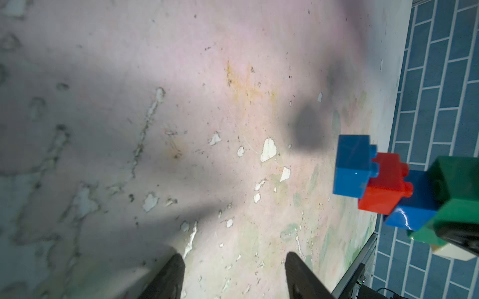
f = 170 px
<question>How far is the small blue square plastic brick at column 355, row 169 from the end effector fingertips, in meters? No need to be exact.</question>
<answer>around 0.09 meters</answer>
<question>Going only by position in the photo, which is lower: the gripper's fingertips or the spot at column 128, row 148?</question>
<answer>the gripper's fingertips</answer>
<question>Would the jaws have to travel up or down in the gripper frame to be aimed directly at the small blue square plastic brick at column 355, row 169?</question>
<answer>up</answer>
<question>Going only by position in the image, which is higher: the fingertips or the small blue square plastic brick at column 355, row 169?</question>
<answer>the small blue square plastic brick at column 355, row 169</answer>
